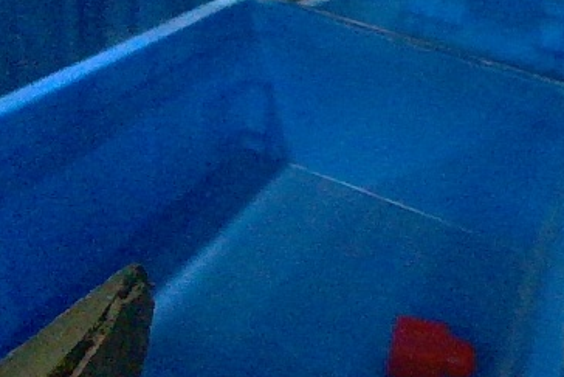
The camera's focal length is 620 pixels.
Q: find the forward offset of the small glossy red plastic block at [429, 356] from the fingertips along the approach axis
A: 214 mm
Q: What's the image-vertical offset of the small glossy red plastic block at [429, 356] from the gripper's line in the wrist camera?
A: Down: 257 mm
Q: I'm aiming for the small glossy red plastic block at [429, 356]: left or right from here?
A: Right
